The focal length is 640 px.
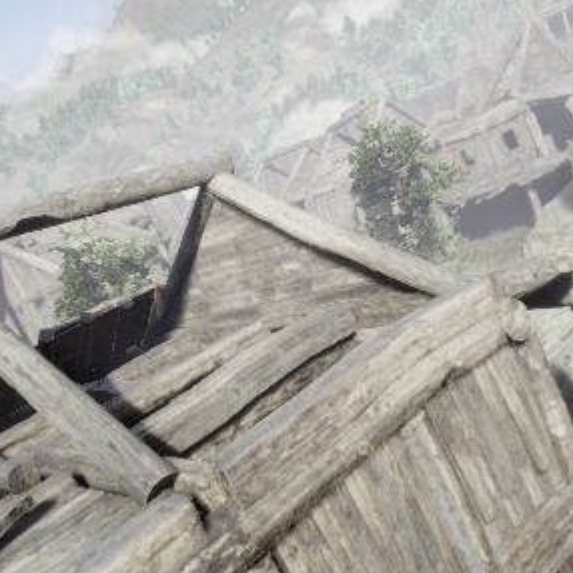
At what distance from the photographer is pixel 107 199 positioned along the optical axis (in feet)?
32.3

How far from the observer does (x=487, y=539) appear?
7.06 meters

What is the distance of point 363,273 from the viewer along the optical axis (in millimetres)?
9203

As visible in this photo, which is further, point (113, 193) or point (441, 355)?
point (113, 193)

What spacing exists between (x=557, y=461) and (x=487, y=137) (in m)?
26.9

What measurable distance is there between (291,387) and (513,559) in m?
3.56

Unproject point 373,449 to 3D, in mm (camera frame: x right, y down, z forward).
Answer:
(863, 1638, 6168)

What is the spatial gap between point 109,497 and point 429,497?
331 cm

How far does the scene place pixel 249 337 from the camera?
35.5 feet

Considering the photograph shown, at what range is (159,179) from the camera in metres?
10.4

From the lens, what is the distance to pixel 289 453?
561 cm

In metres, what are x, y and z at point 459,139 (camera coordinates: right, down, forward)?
(8.78, -7.20, 33.38)

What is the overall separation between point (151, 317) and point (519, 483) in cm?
860

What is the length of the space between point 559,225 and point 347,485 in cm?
1513

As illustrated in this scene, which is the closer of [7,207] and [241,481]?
[241,481]

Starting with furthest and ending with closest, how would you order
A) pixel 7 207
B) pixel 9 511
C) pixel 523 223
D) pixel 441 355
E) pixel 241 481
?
pixel 523 223, pixel 7 207, pixel 441 355, pixel 9 511, pixel 241 481

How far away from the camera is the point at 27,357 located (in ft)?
21.7

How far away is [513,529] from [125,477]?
15.5 feet

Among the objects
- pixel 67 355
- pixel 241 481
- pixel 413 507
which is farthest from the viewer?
pixel 67 355

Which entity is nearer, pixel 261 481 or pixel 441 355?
pixel 261 481

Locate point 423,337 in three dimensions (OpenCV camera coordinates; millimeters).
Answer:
(1512, 595, 7001)

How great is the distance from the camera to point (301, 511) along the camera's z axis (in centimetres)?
552

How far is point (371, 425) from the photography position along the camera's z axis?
20.2ft
